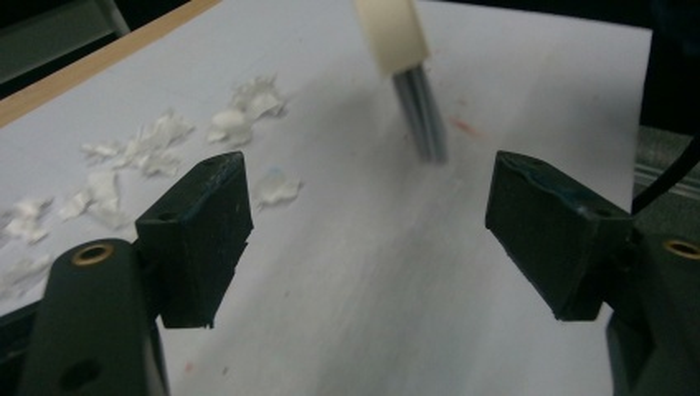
> Which one is farther, camera-wise: the point at (520, 83) or the point at (311, 18)? Answer in a sentence.
The point at (311, 18) is the farther one.
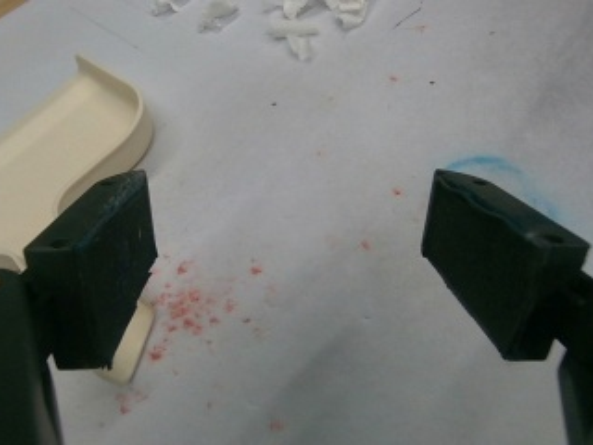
> Which one is farther, camera-wise: the point at (371, 381) or the point at (6, 60)? Answer in a sentence.
The point at (6, 60) is the farther one.
